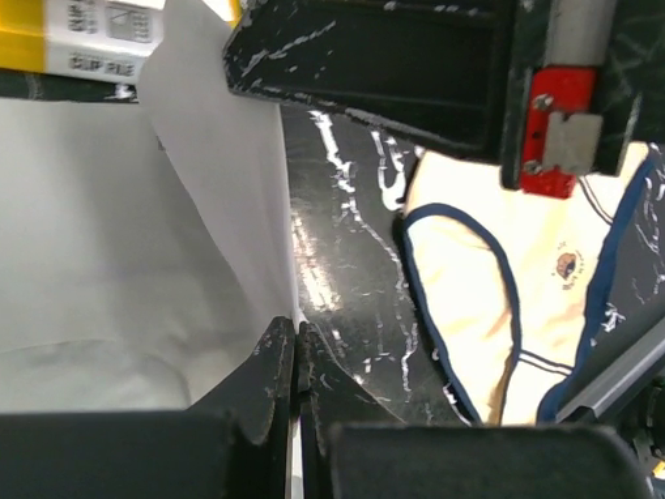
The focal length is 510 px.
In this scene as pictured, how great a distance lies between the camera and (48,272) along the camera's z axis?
223 mm

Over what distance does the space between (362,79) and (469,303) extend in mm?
267

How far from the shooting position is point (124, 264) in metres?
0.241

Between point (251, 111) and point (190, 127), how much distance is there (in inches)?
1.05

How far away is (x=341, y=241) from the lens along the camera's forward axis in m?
0.307

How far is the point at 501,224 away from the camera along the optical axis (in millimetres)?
374

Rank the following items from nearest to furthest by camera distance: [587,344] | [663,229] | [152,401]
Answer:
[152,401] < [587,344] < [663,229]

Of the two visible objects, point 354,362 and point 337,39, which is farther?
point 354,362

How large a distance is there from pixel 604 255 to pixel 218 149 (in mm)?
380

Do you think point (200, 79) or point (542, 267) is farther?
point (542, 267)

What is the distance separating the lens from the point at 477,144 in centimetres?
9.3

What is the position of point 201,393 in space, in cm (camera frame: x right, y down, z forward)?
(-6.7, 7.4, 25.5)

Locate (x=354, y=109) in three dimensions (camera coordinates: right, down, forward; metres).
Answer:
(0.005, -0.031, 0.113)

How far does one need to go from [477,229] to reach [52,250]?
10.49 inches

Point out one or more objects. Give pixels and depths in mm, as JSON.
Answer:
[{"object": "fabric", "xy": [42, 235], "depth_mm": 223}]

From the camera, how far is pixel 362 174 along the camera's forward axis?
320 millimetres

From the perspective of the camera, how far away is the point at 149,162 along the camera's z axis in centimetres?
25.2

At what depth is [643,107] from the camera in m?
0.067
